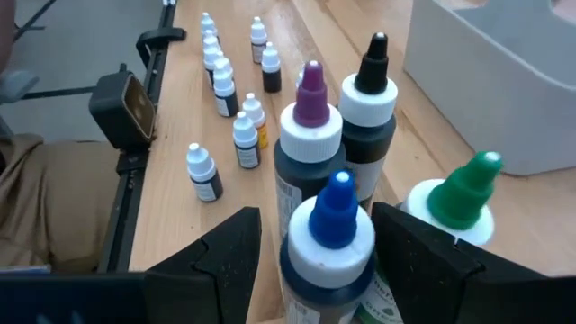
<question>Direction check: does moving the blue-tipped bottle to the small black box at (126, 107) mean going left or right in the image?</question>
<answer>left</answer>
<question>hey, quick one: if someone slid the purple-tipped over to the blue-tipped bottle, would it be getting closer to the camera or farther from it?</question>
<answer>closer</answer>
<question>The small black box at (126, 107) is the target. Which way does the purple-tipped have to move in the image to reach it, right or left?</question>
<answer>left</answer>
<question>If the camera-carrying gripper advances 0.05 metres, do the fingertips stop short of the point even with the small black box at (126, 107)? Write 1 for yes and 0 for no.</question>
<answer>1</answer>
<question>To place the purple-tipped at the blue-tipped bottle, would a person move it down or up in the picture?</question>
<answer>down</answer>
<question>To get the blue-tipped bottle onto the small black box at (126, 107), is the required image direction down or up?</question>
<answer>up</answer>
